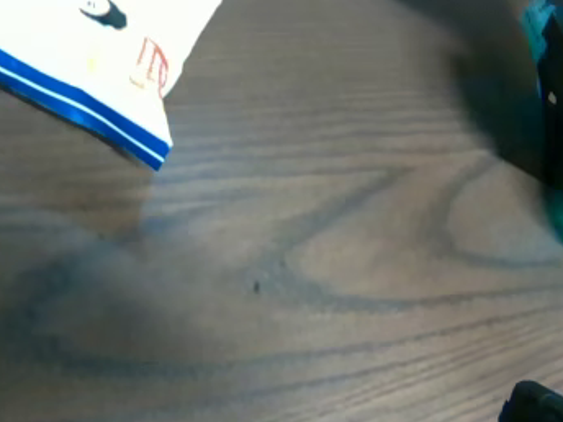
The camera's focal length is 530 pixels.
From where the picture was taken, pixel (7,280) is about 201 millimetres away.
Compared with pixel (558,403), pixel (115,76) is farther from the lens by 110 millimetres.
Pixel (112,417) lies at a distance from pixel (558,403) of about 162 millimetres.
